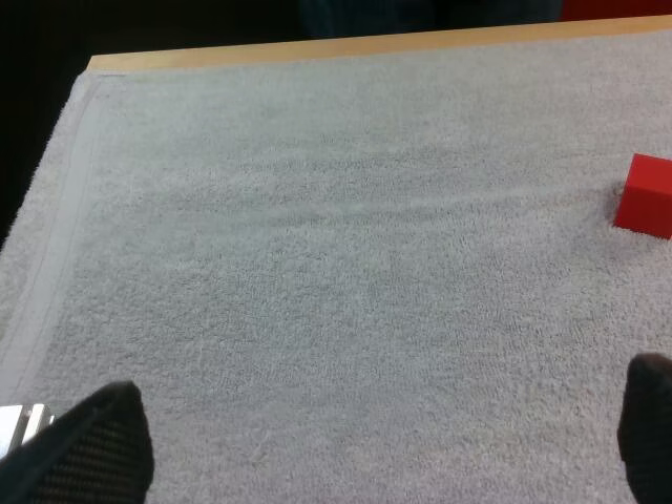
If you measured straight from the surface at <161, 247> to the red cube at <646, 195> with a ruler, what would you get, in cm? 29
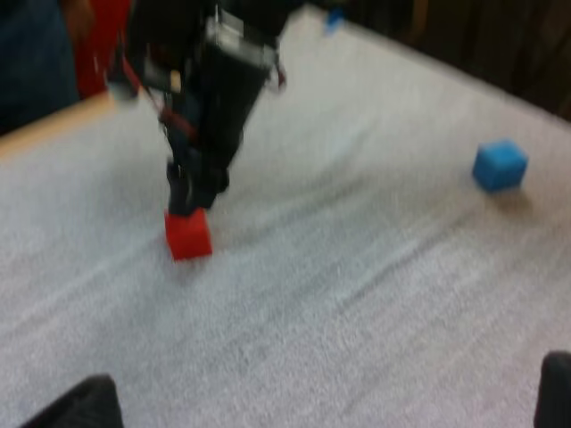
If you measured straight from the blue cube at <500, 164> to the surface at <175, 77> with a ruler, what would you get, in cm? 35
